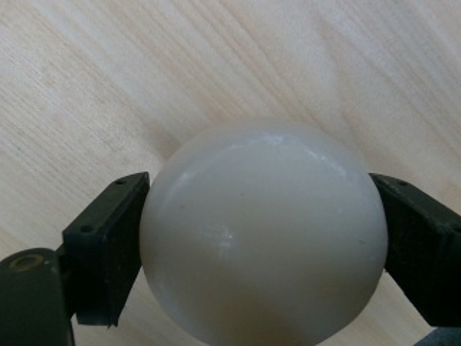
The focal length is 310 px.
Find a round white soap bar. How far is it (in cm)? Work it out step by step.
Pixel: (262, 242)
Opposite edges: (140, 232), (385, 232)
Apparent span = 385 - 140 = 245 px
Physical span: about 6.4 cm
Depth = focal length * physical span / apparent span = 310 * 6.4 / 245 = 8.1 cm
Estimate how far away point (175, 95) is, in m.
0.12
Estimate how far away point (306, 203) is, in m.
0.07
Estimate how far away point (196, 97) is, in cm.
12.2
